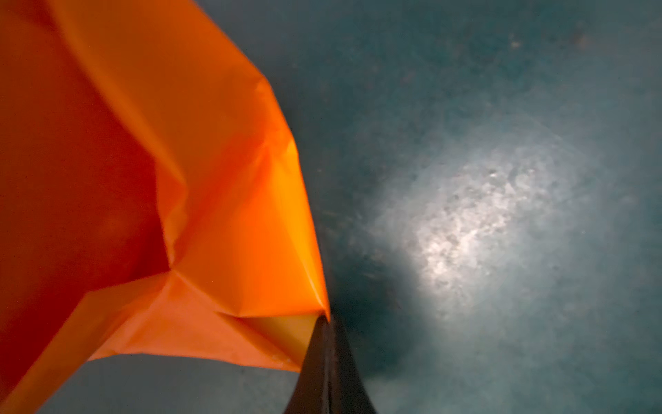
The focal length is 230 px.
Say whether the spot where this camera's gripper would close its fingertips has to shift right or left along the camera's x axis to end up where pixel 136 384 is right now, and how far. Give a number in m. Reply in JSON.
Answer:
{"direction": "left", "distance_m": 0.093}

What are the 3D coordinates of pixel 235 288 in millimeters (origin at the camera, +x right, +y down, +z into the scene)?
(-35, 31, 88)

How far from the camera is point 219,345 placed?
0.301ft

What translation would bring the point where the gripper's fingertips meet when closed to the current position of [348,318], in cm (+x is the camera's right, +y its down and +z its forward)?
(0.9, -0.6, 0.0)

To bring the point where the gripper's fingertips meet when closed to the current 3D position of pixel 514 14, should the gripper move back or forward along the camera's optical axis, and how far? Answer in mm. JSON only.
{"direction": "back", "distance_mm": 19}

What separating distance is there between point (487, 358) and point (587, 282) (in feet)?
0.141

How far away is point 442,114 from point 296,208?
0.061 meters

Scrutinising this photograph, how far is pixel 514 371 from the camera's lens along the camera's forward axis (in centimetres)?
8.7

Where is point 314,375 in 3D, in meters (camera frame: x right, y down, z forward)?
(-0.004, 0.048, 0.068)

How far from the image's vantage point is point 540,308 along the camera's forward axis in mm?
84

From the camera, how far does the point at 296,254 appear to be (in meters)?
0.086

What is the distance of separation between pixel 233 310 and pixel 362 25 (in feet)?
0.355

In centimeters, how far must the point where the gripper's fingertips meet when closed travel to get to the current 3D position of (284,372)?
2.7

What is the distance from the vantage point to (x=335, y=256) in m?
0.092

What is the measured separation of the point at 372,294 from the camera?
9.2 cm

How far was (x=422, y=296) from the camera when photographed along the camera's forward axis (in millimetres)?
89

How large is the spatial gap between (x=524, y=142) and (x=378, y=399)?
10.8 centimetres

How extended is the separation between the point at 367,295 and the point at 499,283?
0.048 m

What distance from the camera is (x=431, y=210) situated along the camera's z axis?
0.086 m

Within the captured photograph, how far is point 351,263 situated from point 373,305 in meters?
0.018

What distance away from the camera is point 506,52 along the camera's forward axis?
0.077 meters

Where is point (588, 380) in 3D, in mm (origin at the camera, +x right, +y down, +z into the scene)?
(94, 61, 84)
